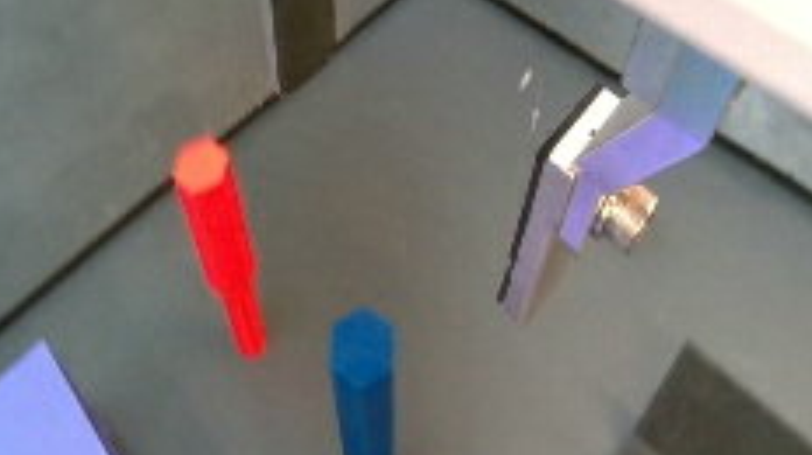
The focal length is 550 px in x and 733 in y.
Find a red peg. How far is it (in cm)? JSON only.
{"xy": [208, 194], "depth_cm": 21.2}
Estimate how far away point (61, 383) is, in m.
0.226
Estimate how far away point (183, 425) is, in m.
0.274
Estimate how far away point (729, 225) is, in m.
0.319
